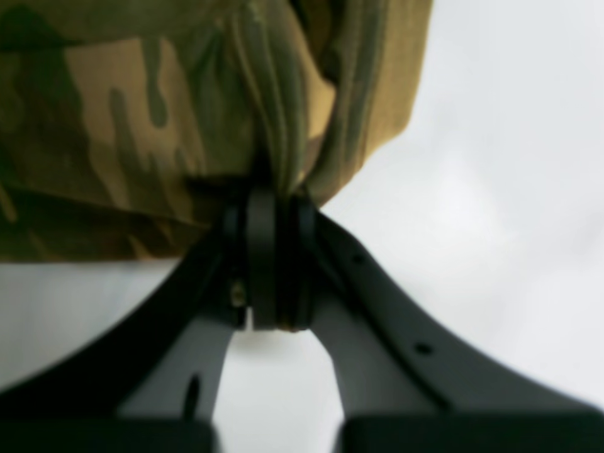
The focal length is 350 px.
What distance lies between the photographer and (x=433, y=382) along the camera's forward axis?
0.053 meters

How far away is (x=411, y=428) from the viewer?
0.039 m

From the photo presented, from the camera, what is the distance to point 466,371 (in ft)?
0.183

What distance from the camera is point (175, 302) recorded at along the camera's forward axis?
0.226 feet

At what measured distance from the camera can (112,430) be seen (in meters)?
0.038

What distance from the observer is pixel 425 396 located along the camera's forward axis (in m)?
0.052
